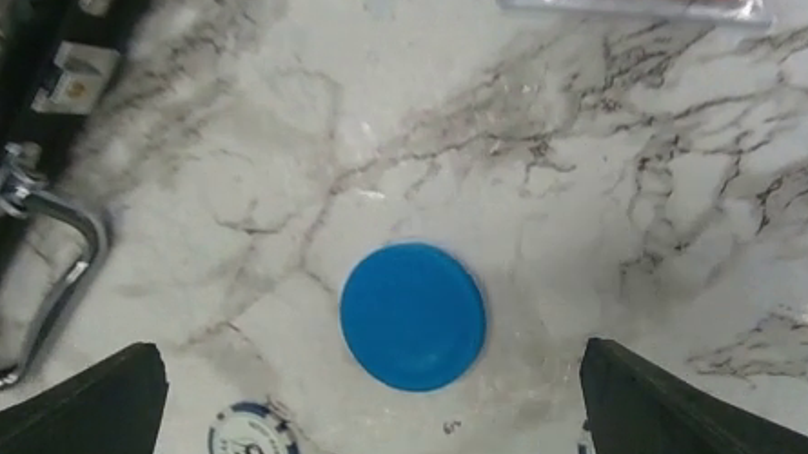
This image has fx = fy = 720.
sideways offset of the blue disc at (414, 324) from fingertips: 0.01 meters to the right
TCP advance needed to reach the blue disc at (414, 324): 0.06 meters
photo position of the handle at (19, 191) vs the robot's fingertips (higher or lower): Higher
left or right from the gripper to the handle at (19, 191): Left
